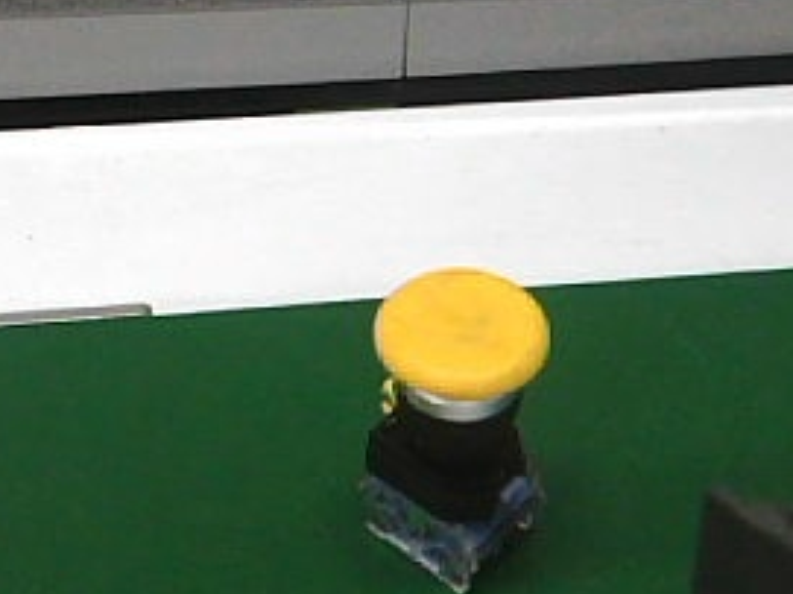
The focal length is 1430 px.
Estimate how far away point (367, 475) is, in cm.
35.1
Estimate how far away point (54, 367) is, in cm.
40.6
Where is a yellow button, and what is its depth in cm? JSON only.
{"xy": [460, 335], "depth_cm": 31.1}
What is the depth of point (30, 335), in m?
0.414
